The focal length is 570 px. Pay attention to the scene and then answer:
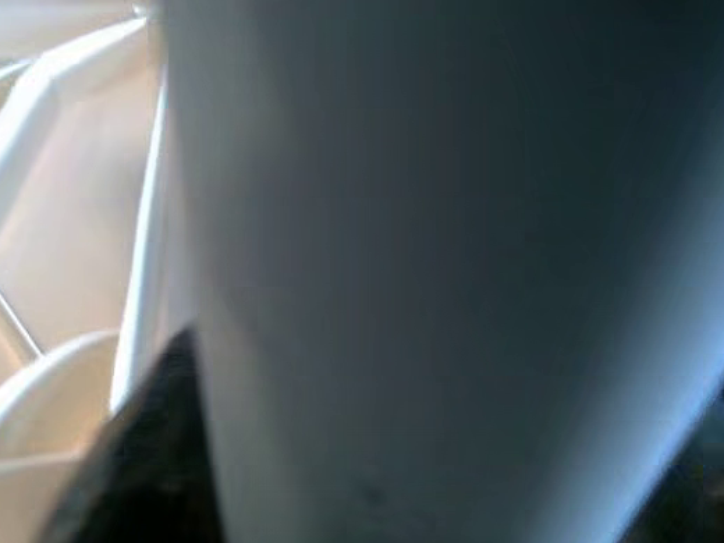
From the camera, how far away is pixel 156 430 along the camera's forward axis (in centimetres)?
6.4

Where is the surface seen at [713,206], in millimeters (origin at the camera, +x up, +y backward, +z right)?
(6, -54, 33)

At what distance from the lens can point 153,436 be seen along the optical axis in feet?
0.208

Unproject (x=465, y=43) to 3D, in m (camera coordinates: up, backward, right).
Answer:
(0.019, -0.046, 0.009)

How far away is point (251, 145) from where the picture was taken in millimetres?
56

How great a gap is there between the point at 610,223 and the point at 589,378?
0.017 meters

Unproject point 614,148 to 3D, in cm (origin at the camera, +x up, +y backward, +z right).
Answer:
(1.1, -4.8, 2.2)

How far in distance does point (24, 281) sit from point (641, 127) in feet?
0.675

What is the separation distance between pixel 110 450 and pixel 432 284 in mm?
40

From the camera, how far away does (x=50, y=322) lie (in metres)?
0.174

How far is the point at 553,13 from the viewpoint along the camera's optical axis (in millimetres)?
45

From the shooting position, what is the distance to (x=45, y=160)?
284mm

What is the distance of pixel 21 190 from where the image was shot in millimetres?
258

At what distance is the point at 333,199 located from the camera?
0.175 feet

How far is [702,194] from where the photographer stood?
52mm

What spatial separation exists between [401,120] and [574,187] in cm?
1.6

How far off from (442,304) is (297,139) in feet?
0.068

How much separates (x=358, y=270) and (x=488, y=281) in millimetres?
12
